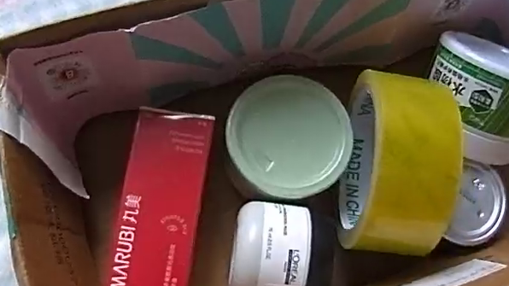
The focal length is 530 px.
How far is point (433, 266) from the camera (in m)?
0.275
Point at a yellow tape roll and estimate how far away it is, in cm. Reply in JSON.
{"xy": [406, 165], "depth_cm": 22.5}
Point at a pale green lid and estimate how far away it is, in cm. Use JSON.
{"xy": [290, 135], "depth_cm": 27.7}
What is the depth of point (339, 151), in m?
0.275
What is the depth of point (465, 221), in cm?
27.1
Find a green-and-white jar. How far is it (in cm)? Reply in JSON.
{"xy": [487, 96], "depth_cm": 25.2}
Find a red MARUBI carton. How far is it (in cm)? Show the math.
Location: (160, 212)
Endpoints: (117, 203), (199, 217)
Apparent span = sqrt((199 - 117)^2 + (217 - 203)^2) = 83 px
Real span: about 4.2 cm
Distance from the camera = focal length * real span / apparent span = 530 * 4.2 / 83 = 26.8 cm
